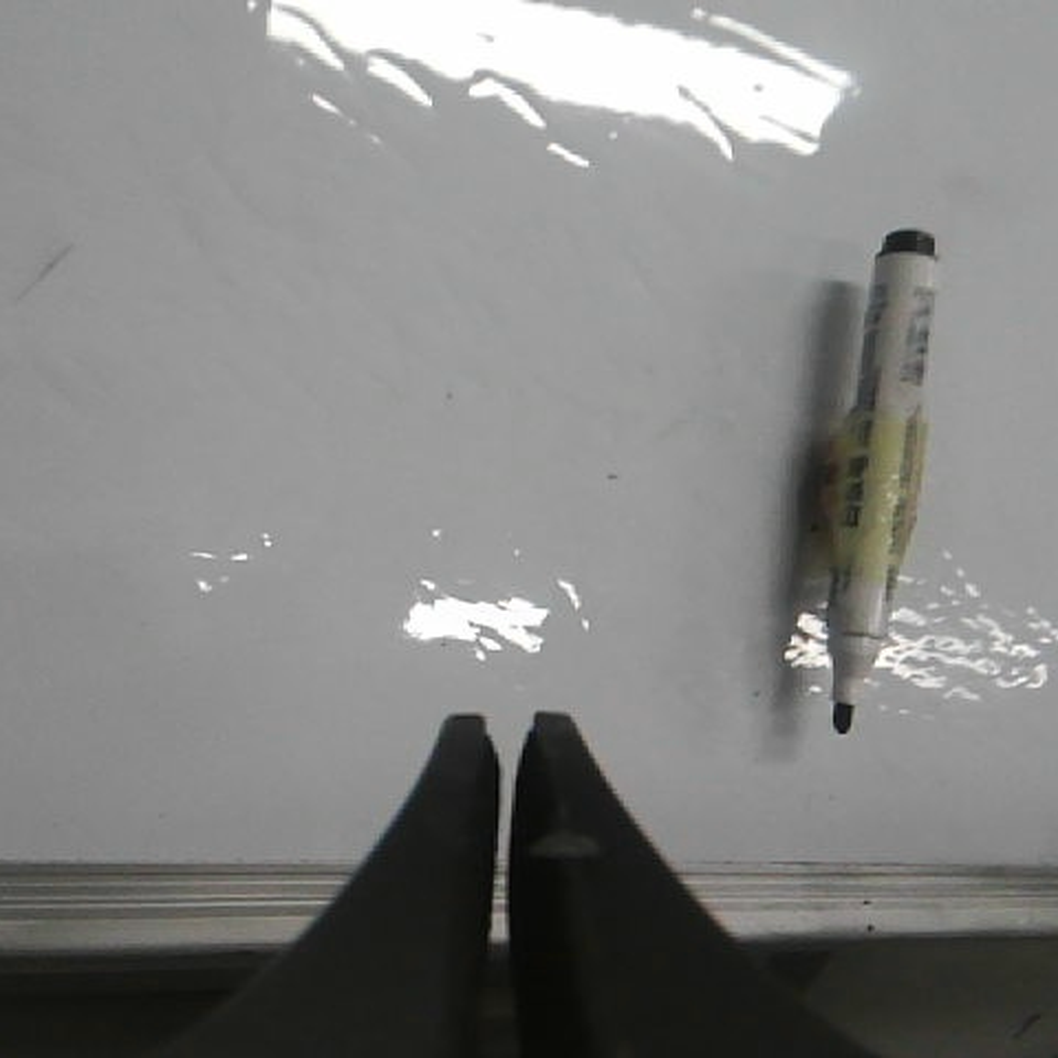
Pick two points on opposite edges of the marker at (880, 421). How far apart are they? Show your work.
Physical size ≈ 12.9 cm
Opposite edges: (837, 727), (908, 230)
Size in the image = √((908 − 837)² + (727 − 230)²) = 502 px
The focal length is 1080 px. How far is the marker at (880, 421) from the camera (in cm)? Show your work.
Distance = focal length × physical size / size in the image = 1080 × 12.9 / 502 = 27.8 cm
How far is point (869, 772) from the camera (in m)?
0.299
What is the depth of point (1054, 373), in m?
0.319
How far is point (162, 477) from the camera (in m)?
0.246
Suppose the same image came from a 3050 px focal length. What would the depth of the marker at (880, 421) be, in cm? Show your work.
Distance = focal length × physical size / size in the image = 3050 × 12.9 / 502 = 78.4 cm
